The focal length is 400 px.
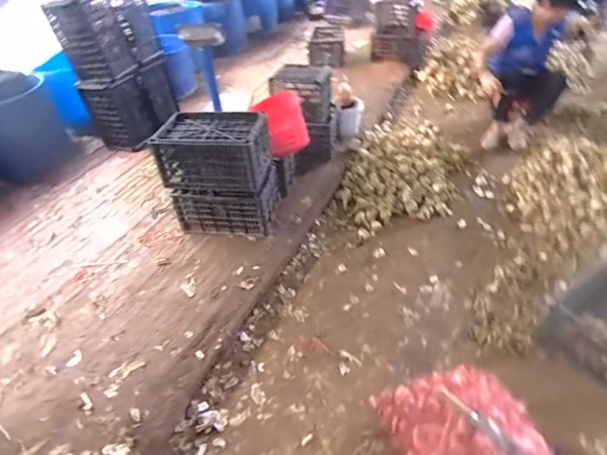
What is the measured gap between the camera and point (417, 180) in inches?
84.39

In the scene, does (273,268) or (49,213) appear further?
(49,213)

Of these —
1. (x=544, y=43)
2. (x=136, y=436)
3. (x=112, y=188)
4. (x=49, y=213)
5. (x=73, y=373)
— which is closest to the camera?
(x=136, y=436)

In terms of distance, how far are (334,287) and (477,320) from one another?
0.581 meters

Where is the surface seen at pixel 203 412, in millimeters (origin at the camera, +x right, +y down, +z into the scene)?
(-331, 612, 1306)

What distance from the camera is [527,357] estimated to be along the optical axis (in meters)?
1.439

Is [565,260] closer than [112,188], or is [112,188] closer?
[565,260]

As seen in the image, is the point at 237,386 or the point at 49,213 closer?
the point at 237,386

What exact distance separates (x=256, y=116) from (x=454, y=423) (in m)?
1.301

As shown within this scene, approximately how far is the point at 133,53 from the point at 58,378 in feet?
5.667

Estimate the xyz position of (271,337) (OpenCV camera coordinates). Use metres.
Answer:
(-0.124, 0.429, 1.535)

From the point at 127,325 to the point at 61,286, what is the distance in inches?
13.92

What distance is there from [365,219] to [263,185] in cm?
59.7

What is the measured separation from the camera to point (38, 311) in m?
1.491

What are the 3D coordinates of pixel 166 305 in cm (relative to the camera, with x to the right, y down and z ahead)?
(-53.1, 30.3, 153.0)

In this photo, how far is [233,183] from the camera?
65.28 inches

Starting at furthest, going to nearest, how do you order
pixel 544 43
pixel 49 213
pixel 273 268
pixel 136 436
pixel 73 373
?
pixel 544 43 → pixel 49 213 → pixel 273 268 → pixel 73 373 → pixel 136 436

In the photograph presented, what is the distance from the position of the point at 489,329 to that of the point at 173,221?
144.0cm

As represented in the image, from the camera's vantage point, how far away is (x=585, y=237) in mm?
1784

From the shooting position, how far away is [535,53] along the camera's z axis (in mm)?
2349

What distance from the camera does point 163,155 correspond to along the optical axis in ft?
5.362

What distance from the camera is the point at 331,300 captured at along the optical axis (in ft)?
5.368

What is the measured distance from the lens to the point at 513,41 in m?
2.393
